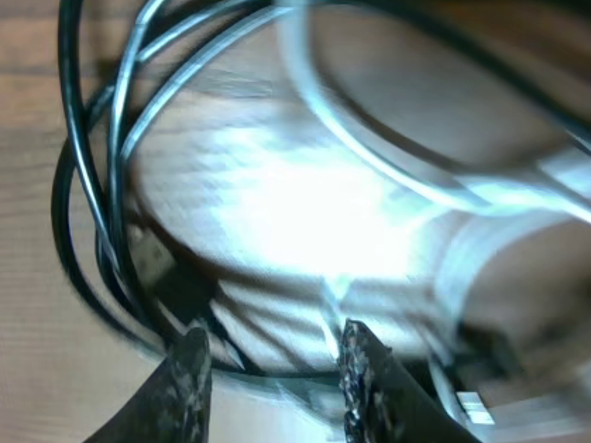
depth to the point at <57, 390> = 208 millimeters
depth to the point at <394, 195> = 128 millimeters
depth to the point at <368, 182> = 126 millimeters
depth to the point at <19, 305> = 177 millimeters
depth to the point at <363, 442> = 87 millimeters
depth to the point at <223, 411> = 197 millimeters
